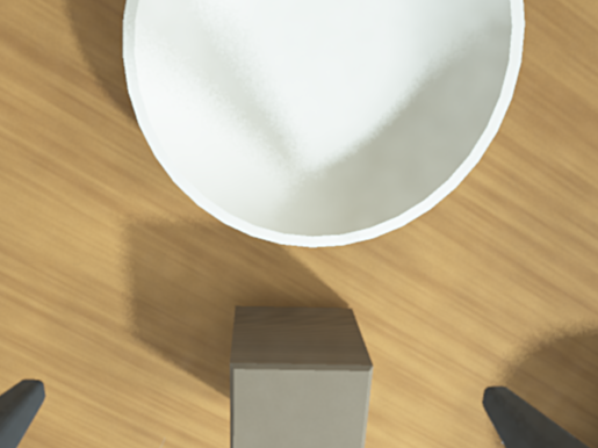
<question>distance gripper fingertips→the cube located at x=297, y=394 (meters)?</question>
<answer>I'd put it at 0.026 meters.</answer>
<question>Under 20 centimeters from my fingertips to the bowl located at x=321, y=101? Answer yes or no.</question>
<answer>yes</answer>
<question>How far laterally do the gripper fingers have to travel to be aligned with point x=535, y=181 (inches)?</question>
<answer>It comes to 3.5 inches to the right.</answer>
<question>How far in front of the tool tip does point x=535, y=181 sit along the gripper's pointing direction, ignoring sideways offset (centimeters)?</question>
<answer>6.2 centimeters more.</answer>
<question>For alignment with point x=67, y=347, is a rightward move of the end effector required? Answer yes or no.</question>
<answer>no</answer>
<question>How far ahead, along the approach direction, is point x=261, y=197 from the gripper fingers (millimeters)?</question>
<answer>Roughly 48 millimeters.</answer>
